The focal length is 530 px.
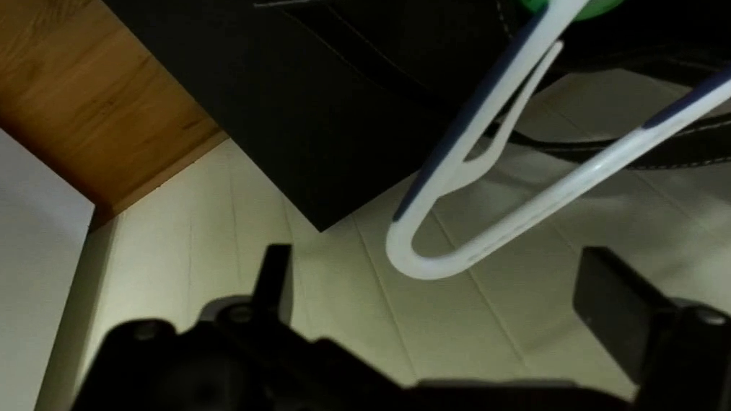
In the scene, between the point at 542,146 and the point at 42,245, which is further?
the point at 42,245

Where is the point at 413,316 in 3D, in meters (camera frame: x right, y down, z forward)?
(0.043, 0.101, 0.486)

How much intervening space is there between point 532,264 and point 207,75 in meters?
0.325

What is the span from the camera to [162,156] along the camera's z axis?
3.206 feet

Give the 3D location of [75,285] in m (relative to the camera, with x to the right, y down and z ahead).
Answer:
(-0.501, 0.139, 0.885)

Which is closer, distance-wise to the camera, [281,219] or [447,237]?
[447,237]

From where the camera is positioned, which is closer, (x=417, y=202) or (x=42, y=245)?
(x=417, y=202)

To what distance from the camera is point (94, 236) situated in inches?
38.72

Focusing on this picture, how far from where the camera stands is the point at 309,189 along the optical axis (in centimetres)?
55.1

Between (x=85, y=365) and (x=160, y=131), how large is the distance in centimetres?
43.1

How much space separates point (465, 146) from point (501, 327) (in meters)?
0.293

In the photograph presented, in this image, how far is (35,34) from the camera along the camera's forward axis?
0.798m

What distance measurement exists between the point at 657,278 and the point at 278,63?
1.138 feet

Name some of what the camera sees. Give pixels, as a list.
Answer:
- hanger (524, 223)

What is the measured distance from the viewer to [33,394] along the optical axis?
2.025 ft

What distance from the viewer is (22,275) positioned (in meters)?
0.693

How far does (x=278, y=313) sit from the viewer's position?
0.404ft

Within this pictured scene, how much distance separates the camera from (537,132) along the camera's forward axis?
55.5 cm
